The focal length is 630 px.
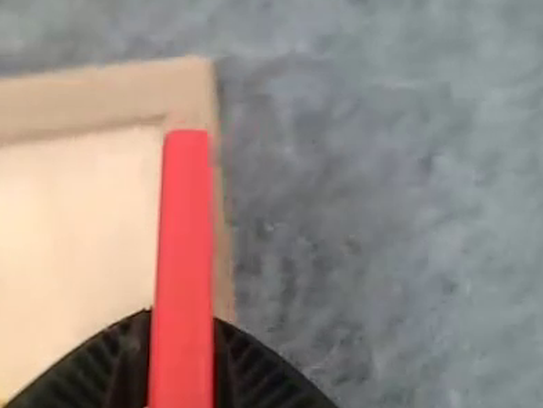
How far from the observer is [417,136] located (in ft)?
0.56

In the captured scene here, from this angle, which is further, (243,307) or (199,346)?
(243,307)

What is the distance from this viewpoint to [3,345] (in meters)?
0.13

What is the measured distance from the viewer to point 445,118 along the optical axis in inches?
6.81

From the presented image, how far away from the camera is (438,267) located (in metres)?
0.18

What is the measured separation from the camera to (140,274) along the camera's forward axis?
139 millimetres

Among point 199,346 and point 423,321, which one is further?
point 423,321

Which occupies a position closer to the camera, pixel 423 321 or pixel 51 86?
pixel 51 86

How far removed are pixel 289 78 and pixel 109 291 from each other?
64 mm

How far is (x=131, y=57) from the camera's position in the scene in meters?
0.13

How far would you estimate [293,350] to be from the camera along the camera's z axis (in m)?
0.17

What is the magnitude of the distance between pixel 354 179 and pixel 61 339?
3.23 inches

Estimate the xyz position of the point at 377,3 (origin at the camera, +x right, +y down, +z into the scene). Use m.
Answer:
(0.025, -0.047, 0.155)

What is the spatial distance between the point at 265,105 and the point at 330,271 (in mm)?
48

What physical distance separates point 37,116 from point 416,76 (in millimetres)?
95

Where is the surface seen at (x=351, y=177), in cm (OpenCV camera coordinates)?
(2.0, -0.7, 16.3)

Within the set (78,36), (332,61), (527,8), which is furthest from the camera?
(527,8)

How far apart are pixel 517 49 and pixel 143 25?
0.10m

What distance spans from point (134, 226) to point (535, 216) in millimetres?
124

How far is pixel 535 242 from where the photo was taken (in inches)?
7.88

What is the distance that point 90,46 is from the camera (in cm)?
12.6

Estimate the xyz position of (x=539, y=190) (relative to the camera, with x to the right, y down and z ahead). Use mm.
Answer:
(78, -4, 195)

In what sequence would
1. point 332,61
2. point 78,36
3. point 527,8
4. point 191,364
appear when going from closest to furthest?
point 191,364 < point 78,36 < point 332,61 < point 527,8
